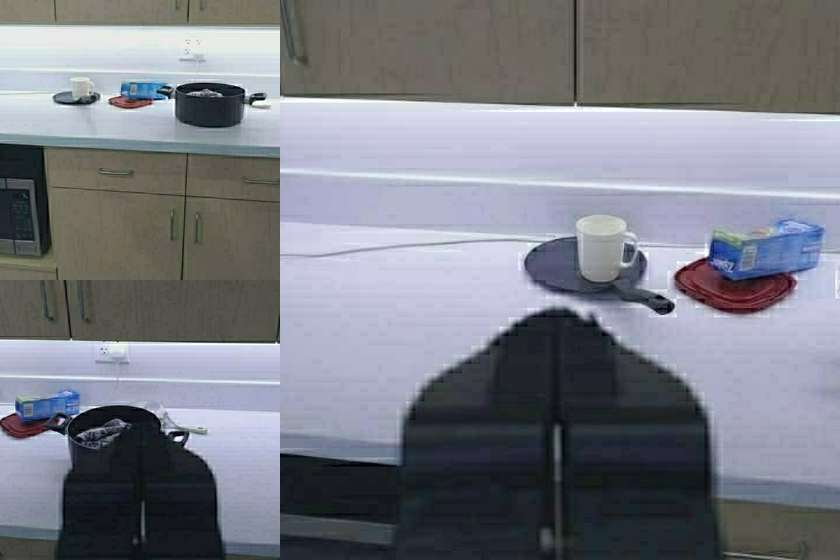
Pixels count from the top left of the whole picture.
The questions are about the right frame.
Prompt: distance from the cream mug at pixel (602, 248) to the dark pan at pixel (577, 272)?
1) 2 inches
2) 3 inches
Response: 2

Prompt: The surface at (656, 286) to the surface at (670, 153), how far?
1) 6 inches
2) 9 inches
3) 4 inches
Response: 2

Prompt: Which of these is closer to the viewer: the surface at (464, 77) or the dark pan at pixel (577, 272)?
1) the dark pan at pixel (577, 272)
2) the surface at (464, 77)
Response: 2

Prompt: depth from camera for the cream mug at pixel (602, 248)
1) 66 inches
2) 29 inches
3) 44 inches
4) 19 inches
Response: 3

Prompt: Would the surface at (656, 286) be more than 100 inches from the camera in this shot?
1) No
2) Yes
Response: 1

